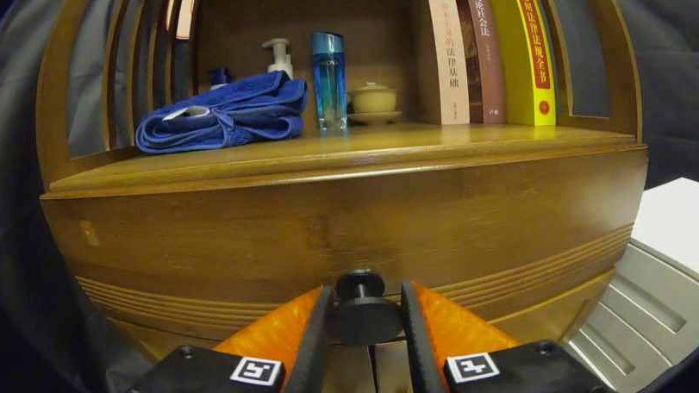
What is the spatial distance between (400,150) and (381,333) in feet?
0.38

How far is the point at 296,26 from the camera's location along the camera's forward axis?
1.407ft

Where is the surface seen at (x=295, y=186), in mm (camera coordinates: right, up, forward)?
(-29, 6, 148)

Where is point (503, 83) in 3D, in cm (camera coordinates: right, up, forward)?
(21.9, 18.2, 32.7)

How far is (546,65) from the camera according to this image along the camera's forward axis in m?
0.26

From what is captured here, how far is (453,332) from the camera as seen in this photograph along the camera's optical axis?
0.09 meters

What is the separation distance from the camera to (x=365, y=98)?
0.41 metres

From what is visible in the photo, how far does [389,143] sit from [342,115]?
0.29 m

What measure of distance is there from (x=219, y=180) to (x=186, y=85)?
0.42 metres

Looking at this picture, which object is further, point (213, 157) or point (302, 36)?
point (302, 36)

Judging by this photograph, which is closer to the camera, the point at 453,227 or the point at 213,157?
the point at 453,227

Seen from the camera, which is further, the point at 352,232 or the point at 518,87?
the point at 518,87

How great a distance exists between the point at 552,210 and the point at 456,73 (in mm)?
252

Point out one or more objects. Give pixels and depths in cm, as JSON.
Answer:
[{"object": "blue towel", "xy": [225, 114], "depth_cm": 23.7}, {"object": "countertop", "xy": [337, 152], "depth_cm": 15.5}, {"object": "drawer knob", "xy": [365, 316], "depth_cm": 12.7}]

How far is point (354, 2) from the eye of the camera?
41.7 centimetres

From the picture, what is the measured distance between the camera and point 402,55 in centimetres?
46.0

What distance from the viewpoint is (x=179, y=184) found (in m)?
0.15

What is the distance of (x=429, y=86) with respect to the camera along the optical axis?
0.39 metres
